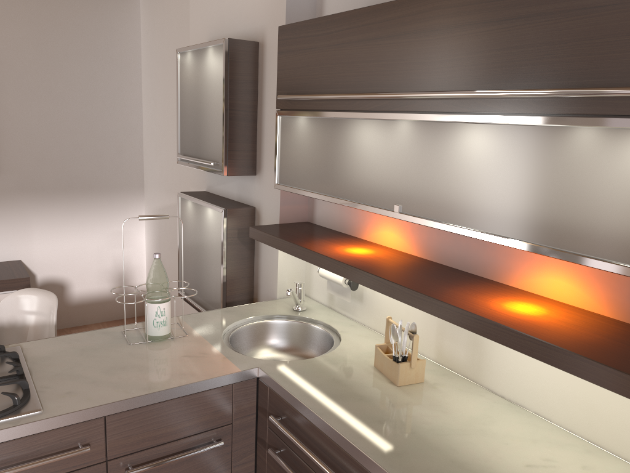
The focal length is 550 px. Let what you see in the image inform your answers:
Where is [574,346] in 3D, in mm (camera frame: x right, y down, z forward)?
(568, 240, 1192)

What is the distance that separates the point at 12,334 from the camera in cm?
268

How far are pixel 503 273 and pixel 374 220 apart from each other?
61 centimetres

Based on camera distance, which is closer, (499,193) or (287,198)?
(499,193)

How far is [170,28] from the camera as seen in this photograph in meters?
3.74

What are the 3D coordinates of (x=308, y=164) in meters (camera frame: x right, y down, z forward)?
(-0.02, -0.25, 1.92)

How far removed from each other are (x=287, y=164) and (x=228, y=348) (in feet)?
2.31

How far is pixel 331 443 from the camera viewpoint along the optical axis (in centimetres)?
148

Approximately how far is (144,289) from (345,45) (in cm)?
353

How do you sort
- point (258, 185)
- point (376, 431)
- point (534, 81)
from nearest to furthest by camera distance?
point (534, 81)
point (376, 431)
point (258, 185)

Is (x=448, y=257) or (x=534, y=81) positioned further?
(x=448, y=257)

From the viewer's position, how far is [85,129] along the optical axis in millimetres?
4167

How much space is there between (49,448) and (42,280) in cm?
307

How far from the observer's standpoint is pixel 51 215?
415 centimetres

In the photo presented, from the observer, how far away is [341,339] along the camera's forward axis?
208 cm

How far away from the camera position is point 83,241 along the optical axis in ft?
14.2

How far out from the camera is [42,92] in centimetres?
396

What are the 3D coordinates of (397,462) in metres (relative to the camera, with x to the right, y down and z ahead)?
(0.20, 0.55, 1.34)

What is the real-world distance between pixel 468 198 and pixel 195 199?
5.74 ft

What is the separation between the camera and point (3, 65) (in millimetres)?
3790

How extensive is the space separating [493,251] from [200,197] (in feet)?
5.40

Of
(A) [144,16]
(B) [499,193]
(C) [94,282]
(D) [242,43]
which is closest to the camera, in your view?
(B) [499,193]
